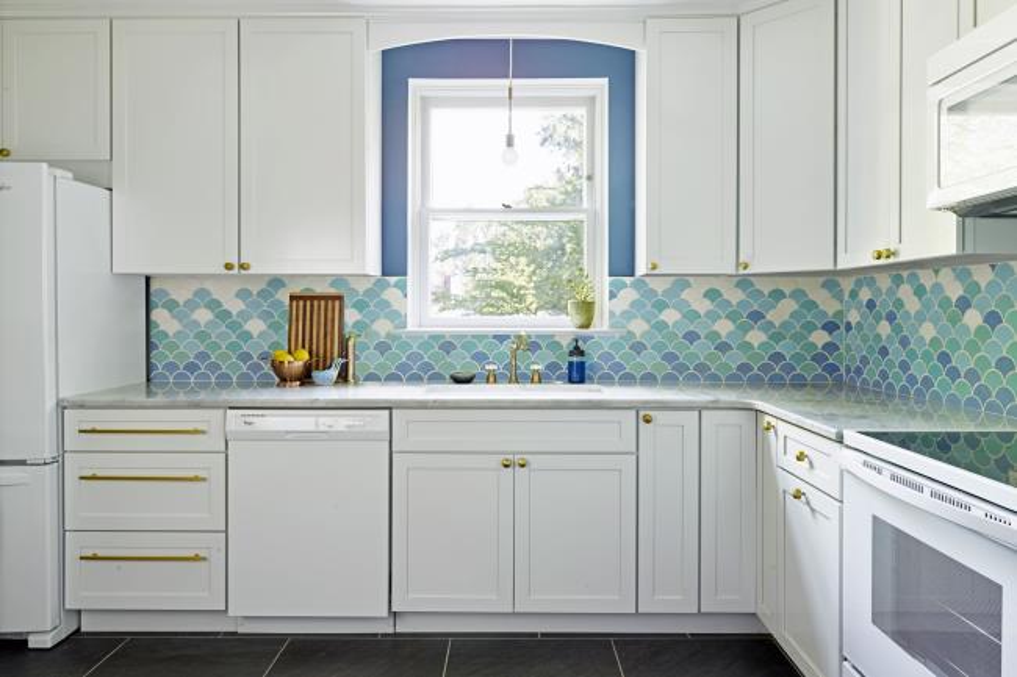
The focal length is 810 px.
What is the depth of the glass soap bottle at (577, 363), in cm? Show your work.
Opposite edges: (576, 337), (576, 384)
Real size ≈ 19.9 cm
Apparent size = 384 − 337 = 47 px
Depth = focal length × real size / apparent size = 810 × 19.9 / 47 = 343.0 cm
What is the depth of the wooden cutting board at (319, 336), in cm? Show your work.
Opposite edges: (315, 292), (315, 369)
Real size ≈ 33.9 cm
Apparent size = 369 − 292 = 77 px
Depth = focal length × real size / apparent size = 810 × 33.9 / 77 = 356.6 cm
